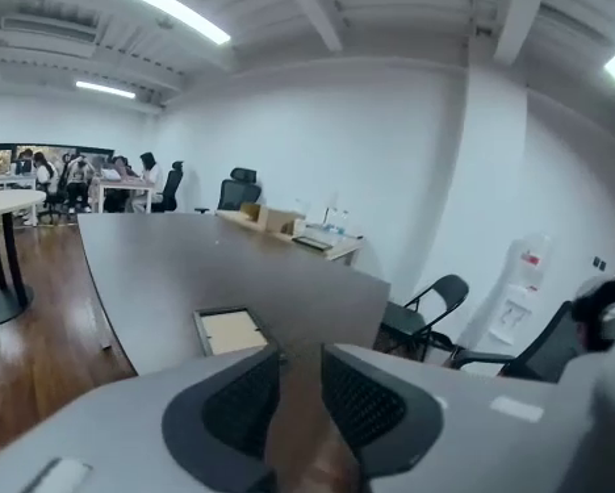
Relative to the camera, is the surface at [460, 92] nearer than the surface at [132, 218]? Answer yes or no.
No.

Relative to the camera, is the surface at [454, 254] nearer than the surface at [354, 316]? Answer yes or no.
No.

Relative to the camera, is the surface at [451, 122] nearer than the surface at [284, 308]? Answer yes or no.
No.

